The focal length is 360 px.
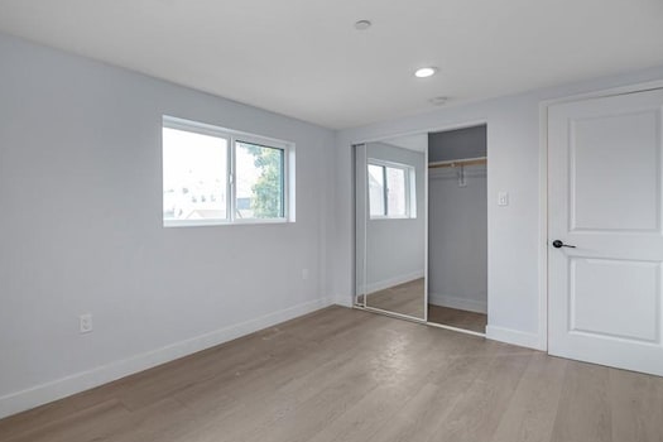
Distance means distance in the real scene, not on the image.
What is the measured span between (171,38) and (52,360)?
7.23 feet

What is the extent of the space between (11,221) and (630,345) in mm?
4382

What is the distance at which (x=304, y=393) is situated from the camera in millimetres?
2446

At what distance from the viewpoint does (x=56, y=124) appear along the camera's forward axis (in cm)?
227

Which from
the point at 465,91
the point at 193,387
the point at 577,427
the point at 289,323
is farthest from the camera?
the point at 289,323

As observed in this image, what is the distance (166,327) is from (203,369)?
1.55 ft

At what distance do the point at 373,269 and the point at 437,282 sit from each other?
0.88m

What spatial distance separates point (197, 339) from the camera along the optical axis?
3135mm

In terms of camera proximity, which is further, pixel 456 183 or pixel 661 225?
pixel 456 183

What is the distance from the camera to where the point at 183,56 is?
2416 mm

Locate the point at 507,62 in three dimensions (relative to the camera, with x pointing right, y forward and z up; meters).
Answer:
(1.26, 2.63, 1.14)

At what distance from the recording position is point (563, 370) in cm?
286

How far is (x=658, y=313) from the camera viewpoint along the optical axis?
2.77 meters

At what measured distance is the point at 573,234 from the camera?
3061 mm

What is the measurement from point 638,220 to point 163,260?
369 cm

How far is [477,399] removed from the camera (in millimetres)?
2387

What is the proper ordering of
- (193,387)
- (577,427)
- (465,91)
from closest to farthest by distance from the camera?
(577,427) < (193,387) < (465,91)

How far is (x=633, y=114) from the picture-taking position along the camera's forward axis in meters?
2.82

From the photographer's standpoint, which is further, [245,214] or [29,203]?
[245,214]

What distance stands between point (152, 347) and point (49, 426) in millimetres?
834

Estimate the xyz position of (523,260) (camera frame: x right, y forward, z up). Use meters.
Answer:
(1.72, 3.33, -0.35)

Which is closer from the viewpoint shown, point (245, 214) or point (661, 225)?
point (661, 225)

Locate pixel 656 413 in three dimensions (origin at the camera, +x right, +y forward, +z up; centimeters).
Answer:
(193, 226, -115)
